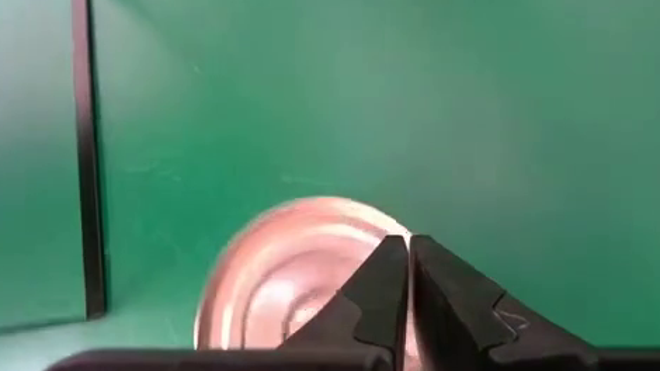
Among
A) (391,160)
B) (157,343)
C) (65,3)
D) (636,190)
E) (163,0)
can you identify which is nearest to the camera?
(636,190)

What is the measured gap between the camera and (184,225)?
21.3 centimetres

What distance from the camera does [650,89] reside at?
15.2 cm

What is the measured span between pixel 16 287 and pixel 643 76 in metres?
0.300

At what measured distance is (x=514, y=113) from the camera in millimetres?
168

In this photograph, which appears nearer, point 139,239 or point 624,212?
point 624,212

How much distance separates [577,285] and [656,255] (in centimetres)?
2.7

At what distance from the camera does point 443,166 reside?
17.5 centimetres

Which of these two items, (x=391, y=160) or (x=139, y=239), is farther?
(x=139, y=239)

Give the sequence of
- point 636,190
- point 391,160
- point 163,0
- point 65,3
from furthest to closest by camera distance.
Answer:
point 65,3 → point 163,0 → point 391,160 → point 636,190

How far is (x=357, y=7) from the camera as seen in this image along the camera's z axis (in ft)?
0.651

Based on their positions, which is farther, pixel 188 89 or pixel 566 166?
pixel 188 89

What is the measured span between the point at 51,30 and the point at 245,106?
14.0cm

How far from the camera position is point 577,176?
15.6 cm

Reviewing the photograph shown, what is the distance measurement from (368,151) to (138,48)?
0.139 m

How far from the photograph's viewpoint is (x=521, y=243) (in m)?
0.160

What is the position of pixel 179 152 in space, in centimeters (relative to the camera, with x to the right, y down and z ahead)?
(-7.1, -1.6, 22.1)

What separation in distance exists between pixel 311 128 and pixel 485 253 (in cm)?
8.8

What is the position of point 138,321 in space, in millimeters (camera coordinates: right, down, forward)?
(-86, 61, 214)

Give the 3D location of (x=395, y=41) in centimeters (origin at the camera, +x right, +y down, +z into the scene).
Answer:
(2.8, -6.1, 19.0)

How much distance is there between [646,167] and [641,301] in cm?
4.6

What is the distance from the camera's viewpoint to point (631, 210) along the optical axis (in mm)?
149

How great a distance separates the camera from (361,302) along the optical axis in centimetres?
7.1
